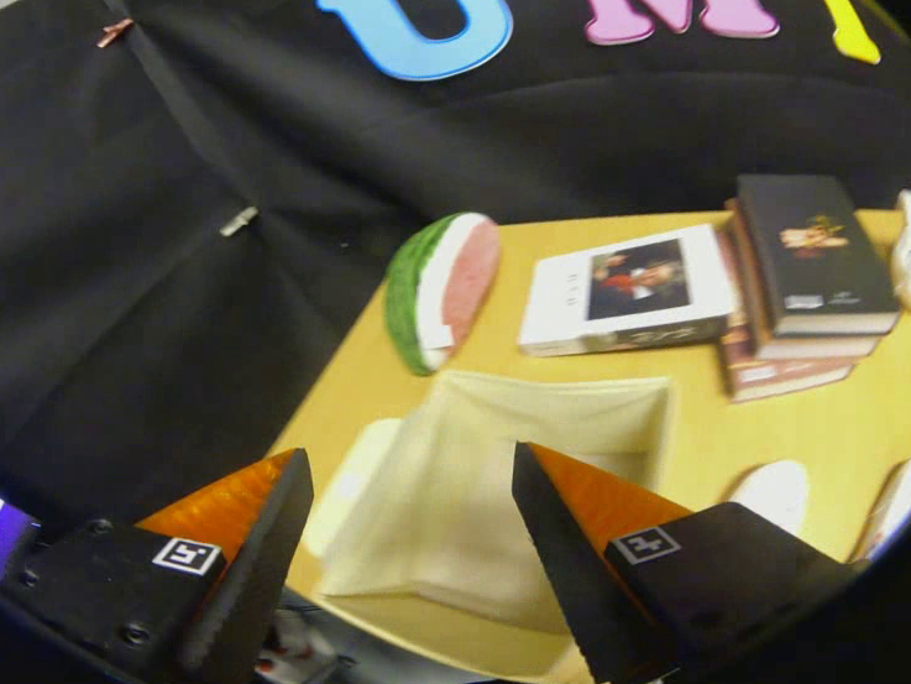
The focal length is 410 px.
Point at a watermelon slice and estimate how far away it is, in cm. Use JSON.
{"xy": [446, 259], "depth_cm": 58.3}
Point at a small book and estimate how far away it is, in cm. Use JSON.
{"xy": [628, 296], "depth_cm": 45.2}
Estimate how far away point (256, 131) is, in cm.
85.8
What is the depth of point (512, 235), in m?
0.786
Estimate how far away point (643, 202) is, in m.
0.687
